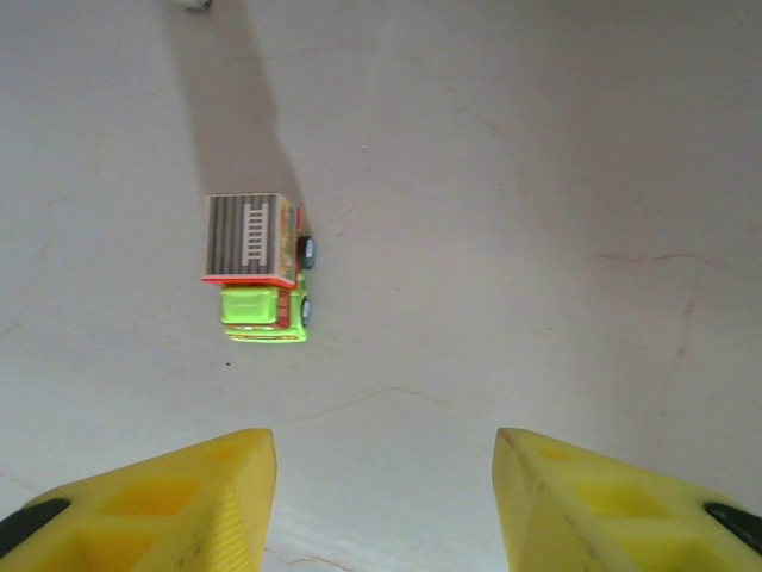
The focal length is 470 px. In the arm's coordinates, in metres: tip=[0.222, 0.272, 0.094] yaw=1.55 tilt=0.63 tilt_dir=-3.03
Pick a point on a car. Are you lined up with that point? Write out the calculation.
Car: pixel (254, 268)
Spot straight below the gripper: (404, 411)
Gap right in the picture ≈ -0.046 m
Gap up in the picture ≈ 0.047 m
Picture right, in the arm's axes = (cos(yaw), sin(yaw)) = (cos(1.55), sin(1.55)) = (0.021, 1.000)
Picture up, in the arm's axes = (-sin(yaw), cos(yaw)) = (-1.000, 0.021)
Move = gap right · picture right + gap up · picture up = -0.046 · (0.021, 1.000) + 0.047 · (-1.000, 0.021) = (-0.048, -0.045) m
New position = tip + move = (0.222, 0.272) + (-0.048, -0.045) = (0.174, 0.227) m
Distance to move = √((-0.048)² + (-0.045)²) = 0.066 m
Lined up (within 0.02 m)? 0.066 ≥ 0.02, so no
